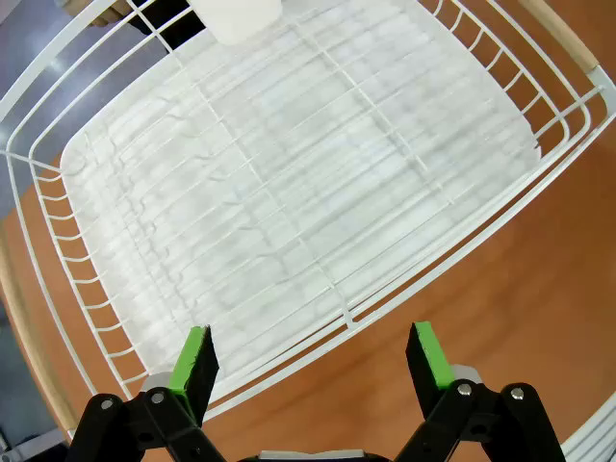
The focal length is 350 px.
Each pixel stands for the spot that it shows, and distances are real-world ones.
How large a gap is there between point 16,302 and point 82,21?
29.9 centimetres

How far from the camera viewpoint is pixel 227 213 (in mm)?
310

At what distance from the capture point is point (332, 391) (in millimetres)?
280

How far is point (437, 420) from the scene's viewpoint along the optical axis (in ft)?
0.268

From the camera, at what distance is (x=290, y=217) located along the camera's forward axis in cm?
30.2

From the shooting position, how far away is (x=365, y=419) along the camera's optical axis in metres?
0.273

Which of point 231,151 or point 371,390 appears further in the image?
point 231,151

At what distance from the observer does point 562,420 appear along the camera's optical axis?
0.246 meters

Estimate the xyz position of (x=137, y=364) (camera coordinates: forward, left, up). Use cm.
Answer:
(30.7, 17.1, -12.9)

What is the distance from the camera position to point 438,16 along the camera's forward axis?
302 millimetres

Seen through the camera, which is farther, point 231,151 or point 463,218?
point 231,151

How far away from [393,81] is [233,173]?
0.574ft

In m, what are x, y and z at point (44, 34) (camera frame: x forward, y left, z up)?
(1.279, 1.443, 1.113)

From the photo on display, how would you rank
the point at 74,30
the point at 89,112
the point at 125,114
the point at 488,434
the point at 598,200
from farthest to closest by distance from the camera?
the point at 89,112 > the point at 125,114 > the point at 598,200 > the point at 74,30 > the point at 488,434

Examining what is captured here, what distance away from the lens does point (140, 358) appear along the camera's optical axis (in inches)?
12.08

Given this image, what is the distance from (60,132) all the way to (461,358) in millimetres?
1646

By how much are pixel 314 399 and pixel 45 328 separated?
0.327 metres

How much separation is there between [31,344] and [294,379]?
1.096 ft

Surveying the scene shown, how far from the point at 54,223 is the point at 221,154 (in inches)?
9.02

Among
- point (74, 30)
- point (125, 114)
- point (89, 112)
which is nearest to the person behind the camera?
point (74, 30)

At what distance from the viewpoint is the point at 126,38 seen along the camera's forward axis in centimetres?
122.0

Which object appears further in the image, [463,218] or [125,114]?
[125,114]

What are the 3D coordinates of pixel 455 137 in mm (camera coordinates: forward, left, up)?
(290, -136, 90)
